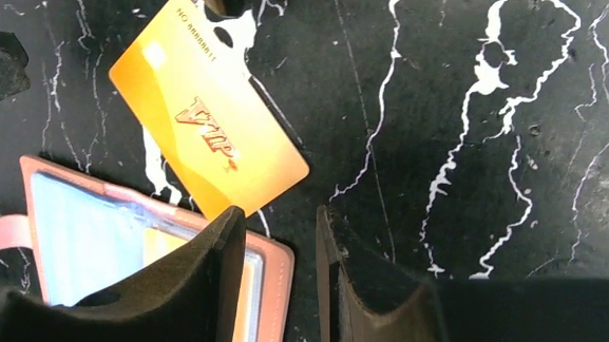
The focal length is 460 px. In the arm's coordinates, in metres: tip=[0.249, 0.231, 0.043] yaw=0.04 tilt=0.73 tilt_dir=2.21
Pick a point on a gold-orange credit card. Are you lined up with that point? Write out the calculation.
Gold-orange credit card: pixel (236, 163)
Going straight down, the gripper lands at: (314, 188)
Offset right in the image ~ -0.034 m
Offset up in the image ~ 0.007 m
Image right, in the arm's axes = (cos(yaw), sin(yaw)) = (cos(0.04), sin(0.04)) = (0.999, 0.040)
Image up, in the arm's axes = (-sin(yaw), cos(yaw)) = (-0.040, 0.999)
Move = offset right * image right + offset up * image up = -0.034 * (0.999, 0.040) + 0.007 * (-0.040, 0.999) = (-0.034, 0.006) m
New position = tip + move = (0.249, 0.231) + (-0.034, 0.006) = (0.215, 0.237) m
Length of the move = sqrt((-0.034)**2 + 0.006**2) = 0.035 m
Lined up (within 0.02 m)? 0.035 >= 0.02, so no
